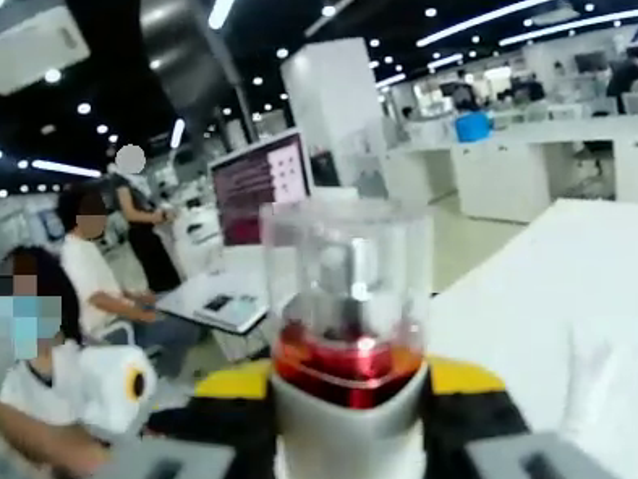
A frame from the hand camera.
Is it the tall white bottle @ x=350, y=450 or the monitor @ x=256, y=173 that's closer to the camera?
tall white bottle

Determine the additional camera distance of the spot at pixel x=561, y=188 over the spot at pixel x=120, y=169. Use meters.
0.332

Which is nearer to the camera, would you say: the spot at pixel x=287, y=162 or the spot at pixel x=585, y=201?
spot at pixel x=287, y=162

Depth to the spot at pixel x=506, y=403, please. Use meters.
0.072

whether the spot at pixel x=402, y=59 is farther from the viewer than the spot at pixel x=371, y=462
(yes/no)
yes

Kindly provide the distance between the monitor @ x=256, y=173 and the tall white bottle @ x=350, y=450. Use meters.
0.690

